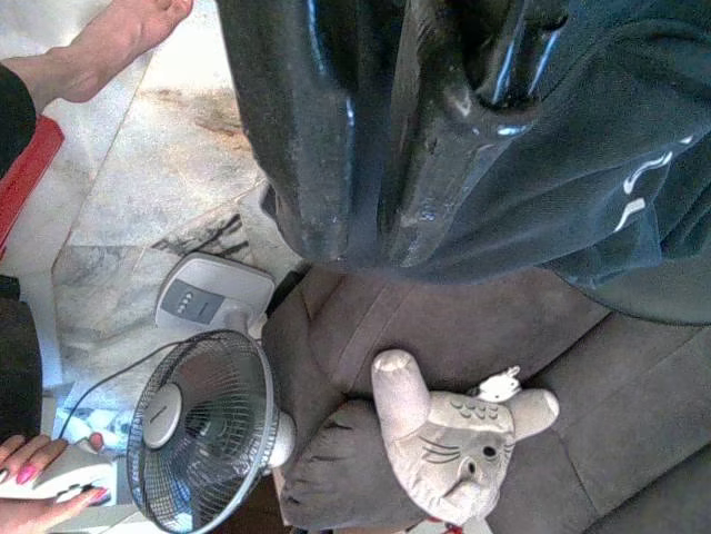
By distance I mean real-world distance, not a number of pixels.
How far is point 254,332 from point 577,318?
0.749 meters

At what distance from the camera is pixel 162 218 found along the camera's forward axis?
0.934 meters

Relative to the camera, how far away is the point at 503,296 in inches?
29.15

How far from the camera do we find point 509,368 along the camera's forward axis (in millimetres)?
911

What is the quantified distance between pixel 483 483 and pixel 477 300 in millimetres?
346

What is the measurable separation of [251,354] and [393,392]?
0.879 ft

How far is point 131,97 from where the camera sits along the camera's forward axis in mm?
781

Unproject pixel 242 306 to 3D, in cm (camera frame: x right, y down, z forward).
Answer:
(-27.1, 8.3, 107.6)

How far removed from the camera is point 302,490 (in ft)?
2.664

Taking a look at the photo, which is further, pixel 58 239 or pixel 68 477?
pixel 58 239

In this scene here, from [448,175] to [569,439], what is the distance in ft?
3.498

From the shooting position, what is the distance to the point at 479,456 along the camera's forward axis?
2.688 feet

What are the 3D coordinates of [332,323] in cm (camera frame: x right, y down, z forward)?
(-4.4, 9.8, 85.7)

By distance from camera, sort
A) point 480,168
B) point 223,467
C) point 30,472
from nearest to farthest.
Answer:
point 480,168 → point 30,472 → point 223,467

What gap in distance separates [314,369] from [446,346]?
26.8 centimetres

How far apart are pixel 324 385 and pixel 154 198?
0.507 m

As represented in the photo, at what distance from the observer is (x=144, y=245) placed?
3.151 ft

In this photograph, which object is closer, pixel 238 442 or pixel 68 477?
pixel 68 477

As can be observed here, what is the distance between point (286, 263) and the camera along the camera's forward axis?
43.75 inches

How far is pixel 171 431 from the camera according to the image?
2.410 ft

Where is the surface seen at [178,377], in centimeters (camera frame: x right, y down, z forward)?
(-33.1, 19.8, 83.3)

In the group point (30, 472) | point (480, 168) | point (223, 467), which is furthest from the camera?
point (223, 467)
